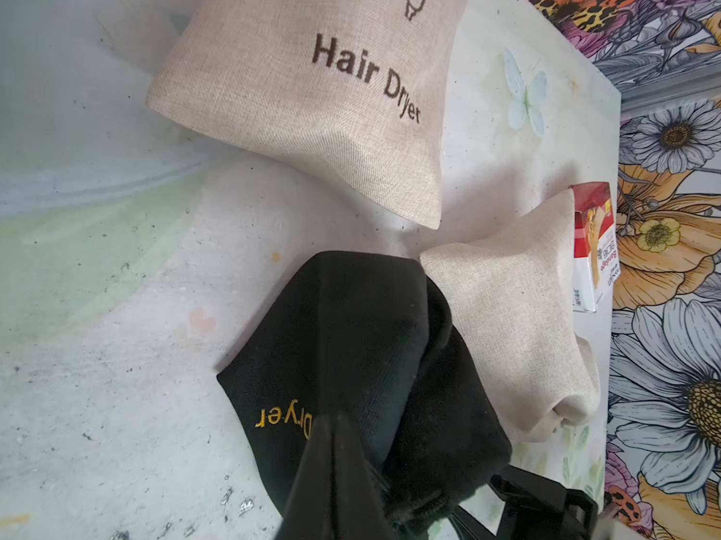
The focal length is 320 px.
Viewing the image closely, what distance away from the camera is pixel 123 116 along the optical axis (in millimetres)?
154

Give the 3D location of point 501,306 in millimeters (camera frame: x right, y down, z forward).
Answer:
(114, 27, 276)

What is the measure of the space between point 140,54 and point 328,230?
0.14 meters

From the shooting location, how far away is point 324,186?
0.756 feet

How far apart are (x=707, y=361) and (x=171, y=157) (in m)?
0.84

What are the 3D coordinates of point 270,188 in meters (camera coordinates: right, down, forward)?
(-0.059, -0.051, 0.205)

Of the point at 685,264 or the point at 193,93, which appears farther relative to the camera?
the point at 685,264

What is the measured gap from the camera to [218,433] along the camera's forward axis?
0.19 m

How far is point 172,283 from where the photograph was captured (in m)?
0.17

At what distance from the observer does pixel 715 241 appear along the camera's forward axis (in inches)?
23.46

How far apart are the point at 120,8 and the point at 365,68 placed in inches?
5.06

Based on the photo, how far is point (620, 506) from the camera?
689 millimetres

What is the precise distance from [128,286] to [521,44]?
1.554ft

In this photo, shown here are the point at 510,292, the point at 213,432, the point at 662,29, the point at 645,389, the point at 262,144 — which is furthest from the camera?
the point at 645,389

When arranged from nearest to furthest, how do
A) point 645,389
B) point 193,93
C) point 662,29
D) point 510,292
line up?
point 193,93
point 510,292
point 662,29
point 645,389

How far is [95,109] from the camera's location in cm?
14.6

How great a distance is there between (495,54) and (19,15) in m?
0.40

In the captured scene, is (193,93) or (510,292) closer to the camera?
(193,93)

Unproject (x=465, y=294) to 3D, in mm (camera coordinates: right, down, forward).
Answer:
(86, 18, 275)

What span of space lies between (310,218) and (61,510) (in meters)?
0.19

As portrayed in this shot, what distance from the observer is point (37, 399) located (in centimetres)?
14.0

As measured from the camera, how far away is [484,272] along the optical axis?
27.1 cm

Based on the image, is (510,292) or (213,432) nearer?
(213,432)
